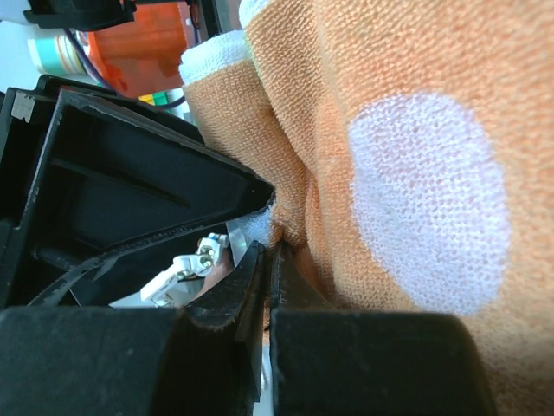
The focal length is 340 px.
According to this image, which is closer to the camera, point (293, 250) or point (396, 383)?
point (396, 383)

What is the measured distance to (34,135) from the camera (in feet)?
0.43

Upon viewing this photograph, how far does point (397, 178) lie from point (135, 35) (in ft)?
3.52

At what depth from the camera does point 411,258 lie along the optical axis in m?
0.08

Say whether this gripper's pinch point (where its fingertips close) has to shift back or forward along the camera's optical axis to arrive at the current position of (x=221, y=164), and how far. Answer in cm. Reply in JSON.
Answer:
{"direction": "back", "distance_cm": 1.9}

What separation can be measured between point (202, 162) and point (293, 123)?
0.131 ft

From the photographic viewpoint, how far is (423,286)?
0.08 m

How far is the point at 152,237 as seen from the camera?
0.13m

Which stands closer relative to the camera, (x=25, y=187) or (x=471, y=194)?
(x=471, y=194)

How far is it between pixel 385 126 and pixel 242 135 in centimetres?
6.3

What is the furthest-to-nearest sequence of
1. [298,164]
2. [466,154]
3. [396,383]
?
[298,164] > [466,154] > [396,383]

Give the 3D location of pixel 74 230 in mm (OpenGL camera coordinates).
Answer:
(-85, -10, -137)

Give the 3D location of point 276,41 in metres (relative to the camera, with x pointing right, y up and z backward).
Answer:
(-0.002, 0.048, -0.098)

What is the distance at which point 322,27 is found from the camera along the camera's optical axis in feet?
0.26

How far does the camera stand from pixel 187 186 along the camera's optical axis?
0.434ft

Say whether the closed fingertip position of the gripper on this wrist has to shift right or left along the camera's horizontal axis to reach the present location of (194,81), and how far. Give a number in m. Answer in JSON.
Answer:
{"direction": "left", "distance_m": 0.027}

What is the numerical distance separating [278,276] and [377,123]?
0.171 feet

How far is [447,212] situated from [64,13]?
378mm

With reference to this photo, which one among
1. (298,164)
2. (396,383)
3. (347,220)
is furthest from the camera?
(298,164)

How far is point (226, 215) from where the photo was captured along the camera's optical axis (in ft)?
0.44

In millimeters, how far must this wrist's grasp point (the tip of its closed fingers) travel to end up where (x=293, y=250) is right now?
14

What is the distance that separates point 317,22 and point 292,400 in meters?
0.09

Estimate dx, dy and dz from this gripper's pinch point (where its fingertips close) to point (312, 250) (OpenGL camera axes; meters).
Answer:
(0.017, 0.001, 0.015)

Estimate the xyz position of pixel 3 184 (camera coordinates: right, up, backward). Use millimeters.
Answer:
(-106, 8, -127)

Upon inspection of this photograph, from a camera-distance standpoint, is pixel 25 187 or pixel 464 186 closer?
pixel 464 186

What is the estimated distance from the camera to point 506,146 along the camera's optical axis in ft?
0.17

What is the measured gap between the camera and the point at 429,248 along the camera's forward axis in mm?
71
